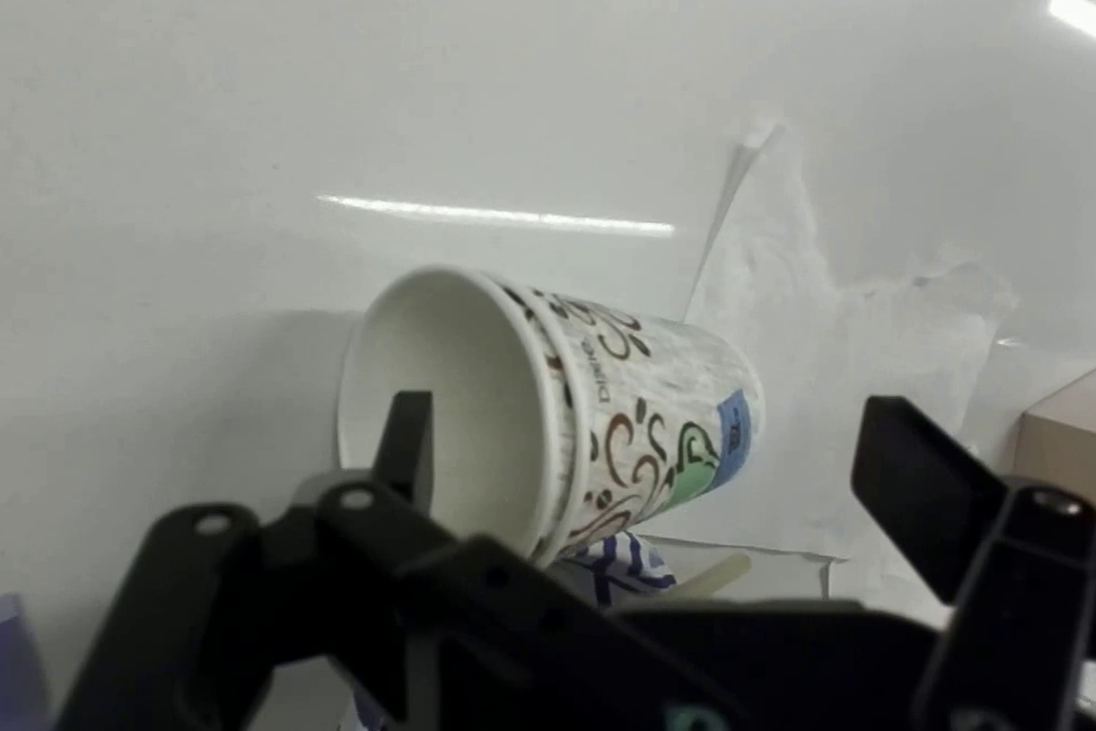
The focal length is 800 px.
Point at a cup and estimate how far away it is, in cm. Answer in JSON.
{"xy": [624, 412], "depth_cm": 20.7}
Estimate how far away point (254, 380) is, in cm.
23.0
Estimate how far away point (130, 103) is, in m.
0.196
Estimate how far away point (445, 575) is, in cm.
9.1
